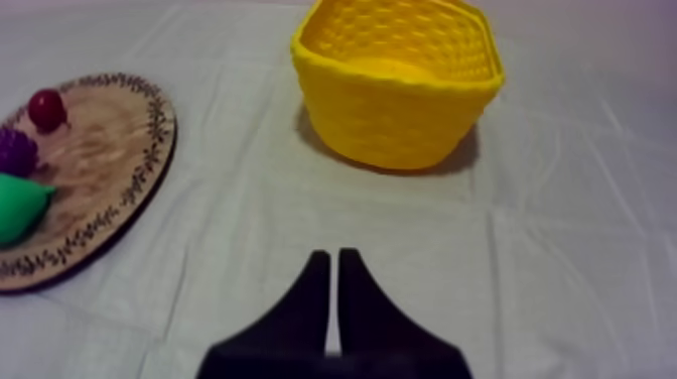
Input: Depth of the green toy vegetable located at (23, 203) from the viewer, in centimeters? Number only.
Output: 25.9
